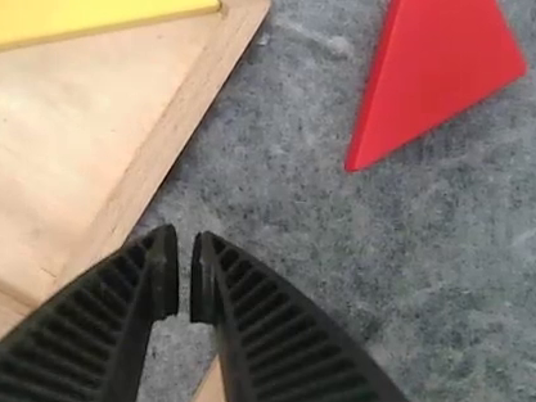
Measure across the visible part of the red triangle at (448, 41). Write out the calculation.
Physical size ≈ 4.9 cm
Endpoints: (383, 23), (526, 63)
Size in pixels = √((526 - 383)² + (63 - 23)²) = 148 px
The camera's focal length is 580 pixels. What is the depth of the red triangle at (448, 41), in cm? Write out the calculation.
Depth = focal length × physical size / size in pixels = 580 × 4.9 / 148 = 19.2 cm
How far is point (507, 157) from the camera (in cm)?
19.6
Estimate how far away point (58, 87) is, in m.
0.166
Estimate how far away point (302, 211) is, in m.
0.182
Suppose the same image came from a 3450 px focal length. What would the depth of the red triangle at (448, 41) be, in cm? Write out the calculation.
Depth = focal length × physical size / size in pixels = 3450 × 4.9 / 148 = 114.2 cm
